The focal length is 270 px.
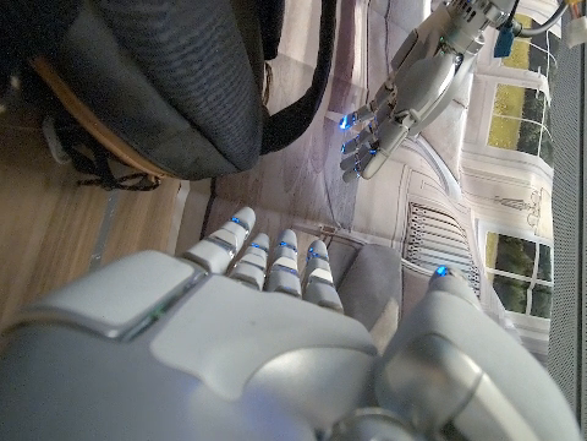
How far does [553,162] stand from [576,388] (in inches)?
38.40

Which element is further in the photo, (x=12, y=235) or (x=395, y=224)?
(x=395, y=224)

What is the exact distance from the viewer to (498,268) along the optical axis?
60.4 centimetres

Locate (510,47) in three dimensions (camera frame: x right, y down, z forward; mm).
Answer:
(209, -154, 239)

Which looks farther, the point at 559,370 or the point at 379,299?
the point at 559,370

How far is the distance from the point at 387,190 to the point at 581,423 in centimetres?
134.0

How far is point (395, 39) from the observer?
58.7 cm

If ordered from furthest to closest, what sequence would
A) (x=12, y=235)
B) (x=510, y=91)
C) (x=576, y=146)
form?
(x=576, y=146) > (x=510, y=91) > (x=12, y=235)

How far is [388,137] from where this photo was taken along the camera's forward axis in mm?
276

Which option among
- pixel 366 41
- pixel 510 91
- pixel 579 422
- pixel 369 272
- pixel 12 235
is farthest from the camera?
pixel 579 422

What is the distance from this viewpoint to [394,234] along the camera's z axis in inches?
18.54

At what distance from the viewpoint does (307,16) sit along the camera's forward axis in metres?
0.497

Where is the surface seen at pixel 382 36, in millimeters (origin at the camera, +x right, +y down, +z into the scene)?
(193, -364, 569)

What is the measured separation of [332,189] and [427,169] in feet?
0.684

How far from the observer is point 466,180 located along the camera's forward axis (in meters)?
0.625

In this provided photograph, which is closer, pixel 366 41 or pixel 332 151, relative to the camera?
pixel 332 151

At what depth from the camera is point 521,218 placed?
0.594 m

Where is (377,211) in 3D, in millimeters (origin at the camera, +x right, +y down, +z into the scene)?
(152, -15, 469)

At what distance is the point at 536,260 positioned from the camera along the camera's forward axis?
1.927 ft

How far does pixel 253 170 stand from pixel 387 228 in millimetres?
249

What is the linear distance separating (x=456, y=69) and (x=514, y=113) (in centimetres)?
53.9

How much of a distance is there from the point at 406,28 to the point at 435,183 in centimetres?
35.8

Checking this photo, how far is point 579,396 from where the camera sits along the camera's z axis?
0.946 m
